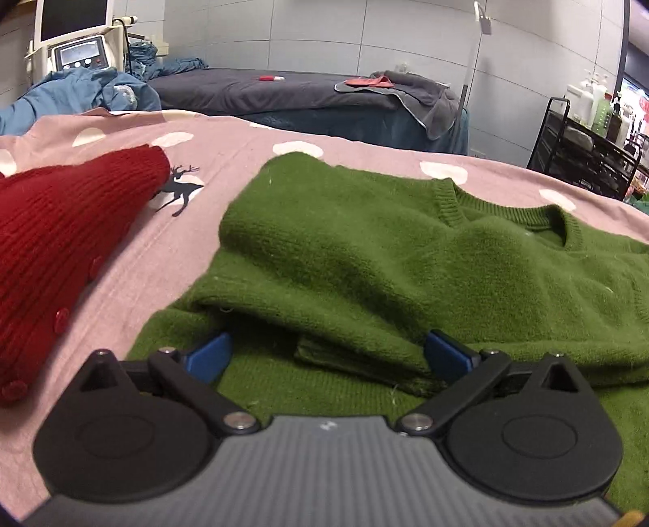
In camera coordinates, the green cardigan @ (406, 276) has a depth of 6 in.
Of the surface at (159, 316) and the pink spotted bedspread @ (227, 170), the more distant from the viewpoint is the pink spotted bedspread @ (227, 170).
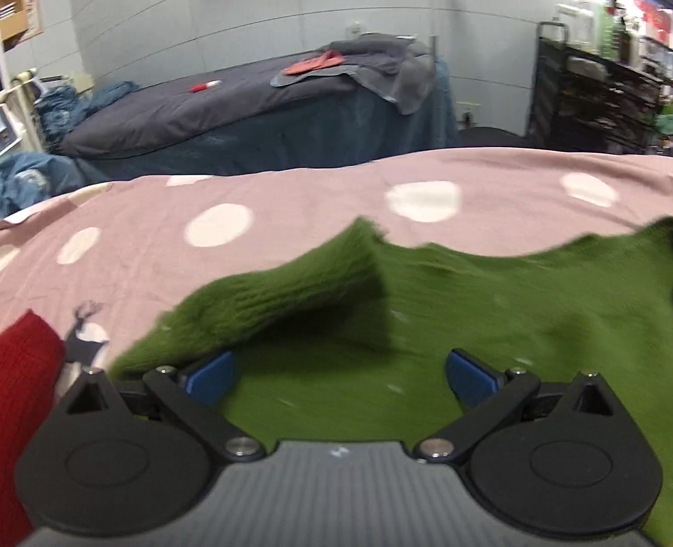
In camera coordinates, the surface at (420, 274) has a depth of 8 in.
Of the fuzzy green knitted sweater @ (490, 305) and the surface at (336, 128), the more distant from the viewpoint is the surface at (336, 128).
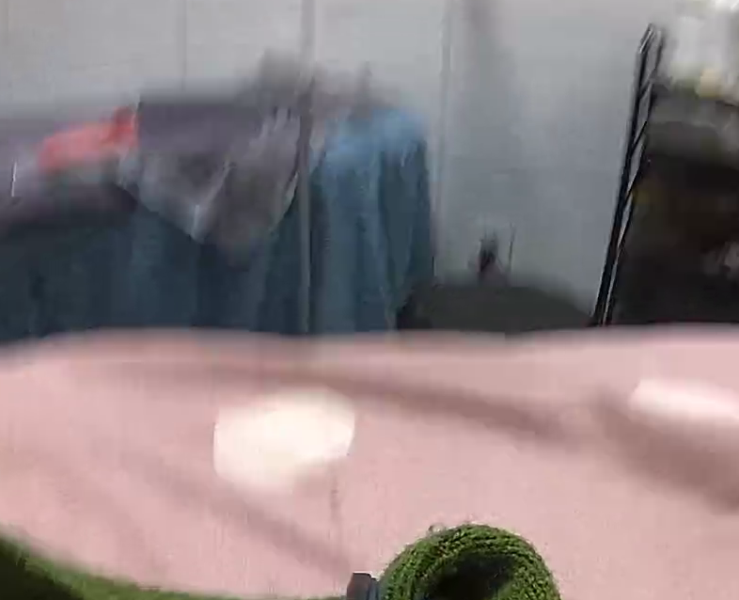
In camera coordinates, the surface at (127, 24) has a depth of 57 in.
Of the surface at (136, 63) and the surface at (558, 11), the more distant from the viewpoint is the surface at (136, 63).
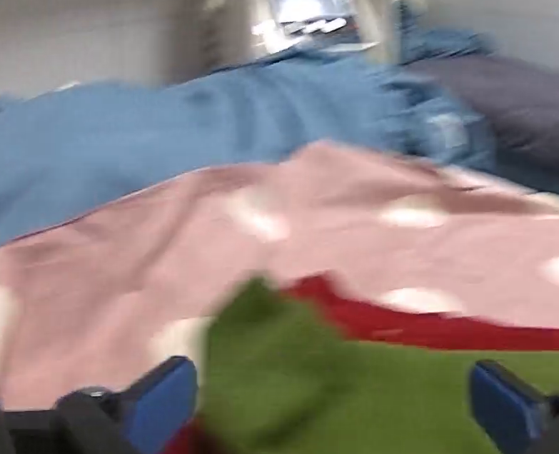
In camera coordinates, the surface at (13, 57) has a depth of 45 in.
Of the surface at (27, 27) and the surface at (145, 205), the more distant from the viewpoint is the surface at (27, 27).
